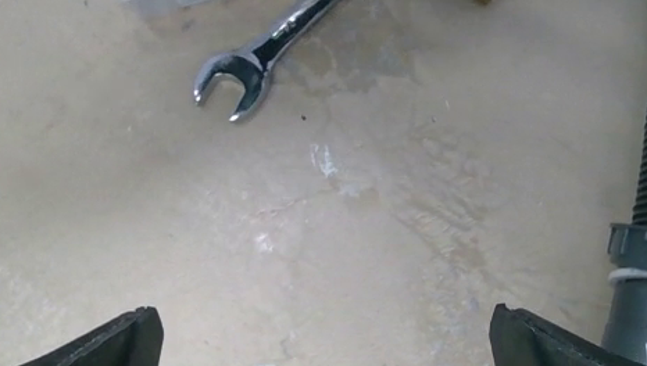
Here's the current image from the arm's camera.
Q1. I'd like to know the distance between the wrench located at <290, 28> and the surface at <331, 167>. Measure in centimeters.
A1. 9.9

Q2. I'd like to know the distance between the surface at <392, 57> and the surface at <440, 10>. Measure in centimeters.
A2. 4.5

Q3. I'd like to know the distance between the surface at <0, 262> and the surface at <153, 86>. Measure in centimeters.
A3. 15.5

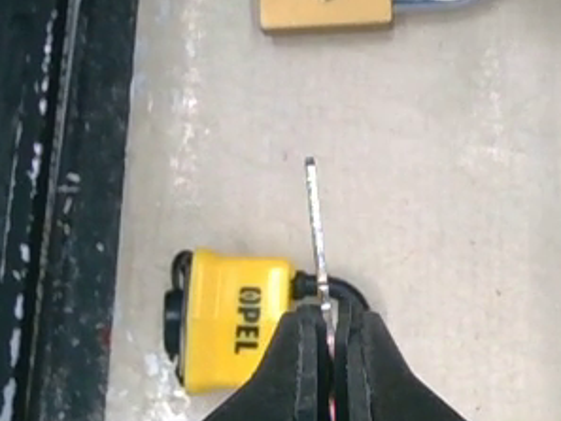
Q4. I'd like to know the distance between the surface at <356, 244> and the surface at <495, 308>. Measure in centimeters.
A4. 5.5

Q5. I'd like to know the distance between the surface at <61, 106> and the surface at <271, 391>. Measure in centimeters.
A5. 25.0

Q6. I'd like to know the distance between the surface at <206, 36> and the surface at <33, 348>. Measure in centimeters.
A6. 13.6

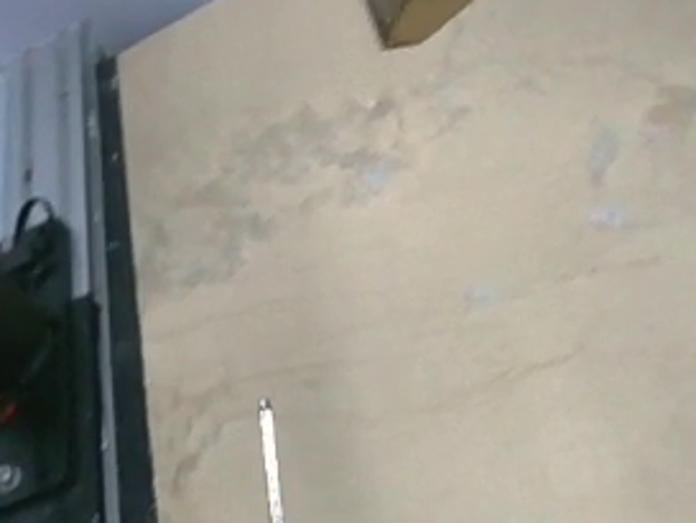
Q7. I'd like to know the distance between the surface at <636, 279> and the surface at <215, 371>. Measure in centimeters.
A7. 21.5

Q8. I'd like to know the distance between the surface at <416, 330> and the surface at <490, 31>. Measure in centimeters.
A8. 19.7

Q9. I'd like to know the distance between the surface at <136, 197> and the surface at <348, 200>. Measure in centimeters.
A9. 15.5

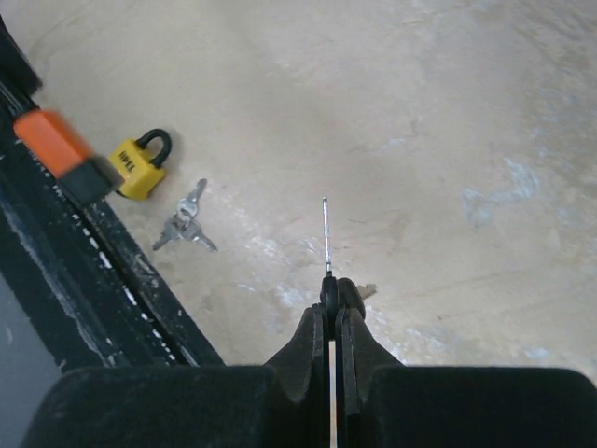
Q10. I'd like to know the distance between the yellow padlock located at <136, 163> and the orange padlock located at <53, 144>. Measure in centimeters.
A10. 19.7

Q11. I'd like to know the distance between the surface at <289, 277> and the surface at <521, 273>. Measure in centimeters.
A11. 18.2

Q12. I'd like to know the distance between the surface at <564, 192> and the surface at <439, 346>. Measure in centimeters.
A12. 14.5

